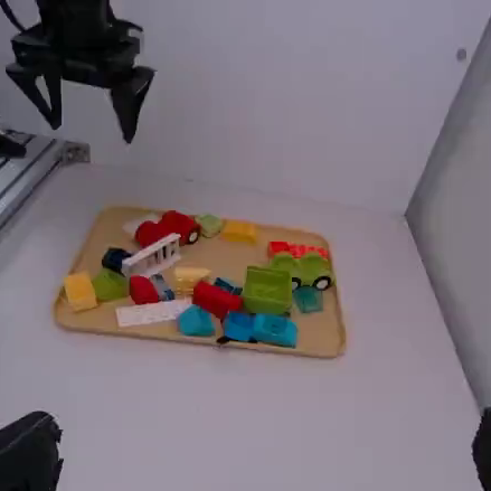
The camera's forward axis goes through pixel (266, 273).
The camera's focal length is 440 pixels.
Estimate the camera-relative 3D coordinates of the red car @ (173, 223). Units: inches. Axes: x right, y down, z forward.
[-5.6, -3.1, 26.7]
